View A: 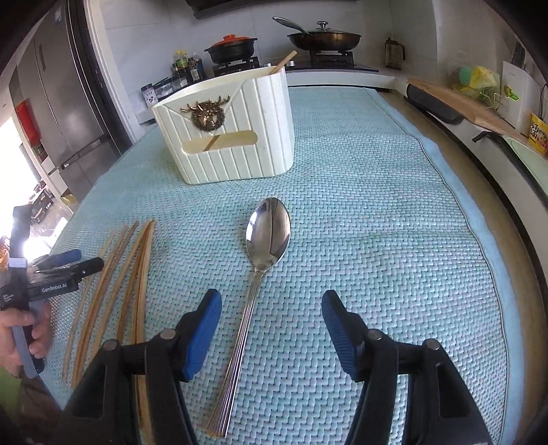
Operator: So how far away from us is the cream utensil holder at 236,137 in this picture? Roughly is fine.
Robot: 214 millimetres
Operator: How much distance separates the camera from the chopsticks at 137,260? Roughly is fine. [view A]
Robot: 202 millimetres
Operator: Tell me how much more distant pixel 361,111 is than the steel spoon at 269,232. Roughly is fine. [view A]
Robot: 199 millimetres
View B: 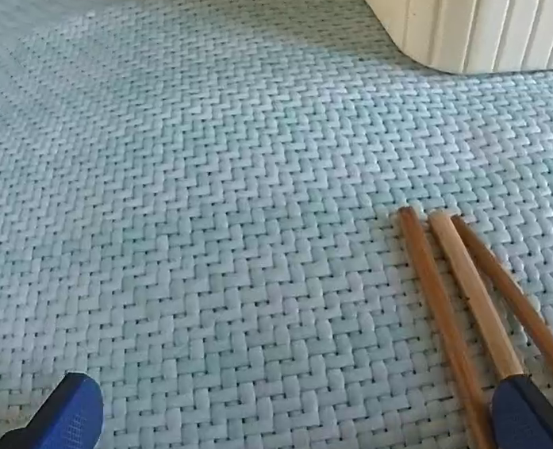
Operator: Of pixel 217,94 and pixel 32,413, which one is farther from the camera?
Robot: Pixel 217,94
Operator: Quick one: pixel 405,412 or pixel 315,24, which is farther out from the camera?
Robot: Pixel 315,24
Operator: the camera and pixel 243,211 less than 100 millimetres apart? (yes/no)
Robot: No
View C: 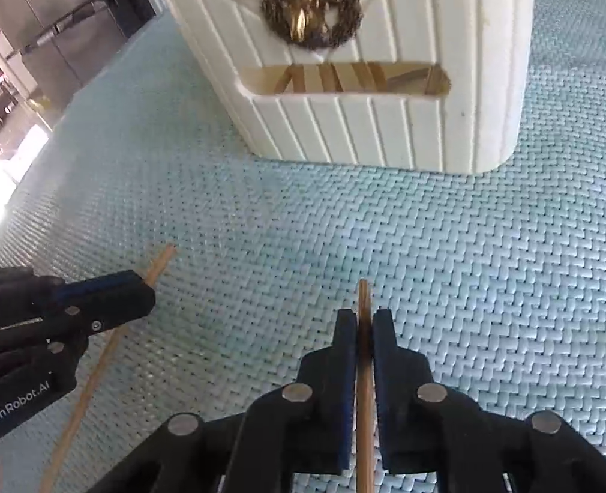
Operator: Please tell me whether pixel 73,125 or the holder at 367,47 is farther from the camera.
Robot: Pixel 73,125
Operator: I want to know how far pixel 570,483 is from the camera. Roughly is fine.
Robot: 43 millimetres
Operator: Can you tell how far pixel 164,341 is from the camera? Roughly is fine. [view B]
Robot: 132 millimetres
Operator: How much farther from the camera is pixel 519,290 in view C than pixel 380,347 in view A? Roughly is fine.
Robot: 68 millimetres
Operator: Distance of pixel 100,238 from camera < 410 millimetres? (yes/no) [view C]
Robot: Yes
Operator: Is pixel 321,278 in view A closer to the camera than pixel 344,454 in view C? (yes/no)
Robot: No
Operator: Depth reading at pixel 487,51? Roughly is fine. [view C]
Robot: 102 millimetres
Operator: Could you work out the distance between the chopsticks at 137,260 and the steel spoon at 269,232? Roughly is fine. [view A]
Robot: 154 millimetres
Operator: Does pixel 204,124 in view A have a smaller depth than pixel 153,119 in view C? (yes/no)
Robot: Yes
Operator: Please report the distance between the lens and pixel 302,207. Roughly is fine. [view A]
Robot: 212 millimetres
